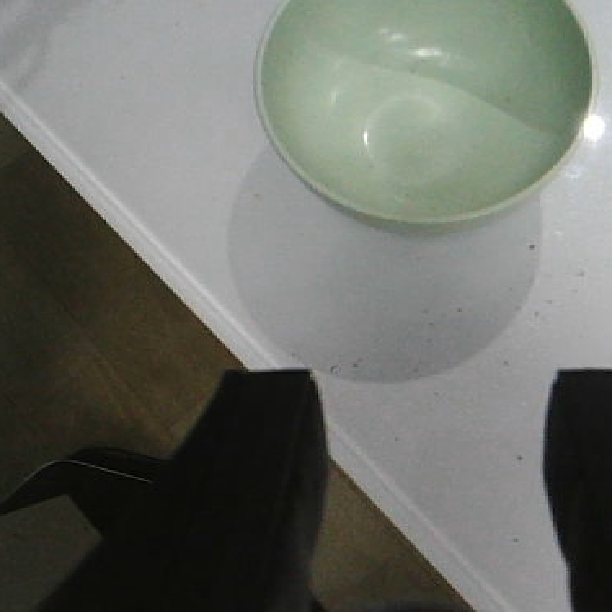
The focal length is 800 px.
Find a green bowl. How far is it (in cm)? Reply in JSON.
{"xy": [426, 70], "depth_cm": 36.1}
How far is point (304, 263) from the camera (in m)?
0.344
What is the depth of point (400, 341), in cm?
33.1
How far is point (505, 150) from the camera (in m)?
0.348
